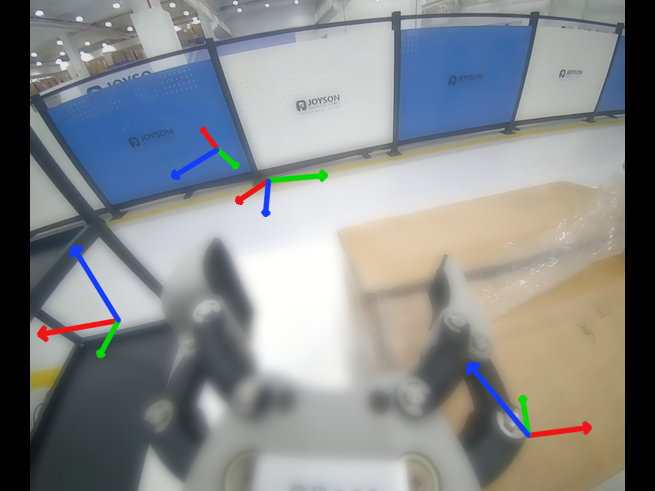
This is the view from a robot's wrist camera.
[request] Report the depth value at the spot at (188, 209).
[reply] I'd say 202 cm.
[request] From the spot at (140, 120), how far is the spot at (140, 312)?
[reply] Around 156 cm, point to point.
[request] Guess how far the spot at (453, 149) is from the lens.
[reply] It's about 223 cm away.
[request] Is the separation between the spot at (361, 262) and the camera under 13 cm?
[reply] No.
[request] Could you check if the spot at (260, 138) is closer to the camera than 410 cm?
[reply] Yes.
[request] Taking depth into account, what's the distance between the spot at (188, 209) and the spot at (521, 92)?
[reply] ~361 cm
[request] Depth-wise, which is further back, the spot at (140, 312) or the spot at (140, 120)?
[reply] I think the spot at (140, 120).
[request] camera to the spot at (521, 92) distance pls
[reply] Estimated at 218 cm.
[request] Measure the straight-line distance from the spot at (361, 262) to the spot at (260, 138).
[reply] roughly 221 cm
